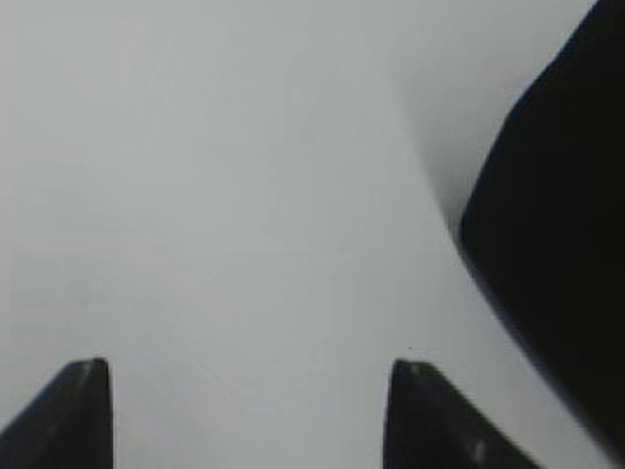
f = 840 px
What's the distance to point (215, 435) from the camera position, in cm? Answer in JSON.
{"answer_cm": 40.5}
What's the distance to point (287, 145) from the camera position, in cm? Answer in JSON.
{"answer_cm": 50.7}
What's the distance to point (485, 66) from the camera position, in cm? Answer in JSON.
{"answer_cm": 55.0}
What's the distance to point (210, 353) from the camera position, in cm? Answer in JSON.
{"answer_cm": 42.9}
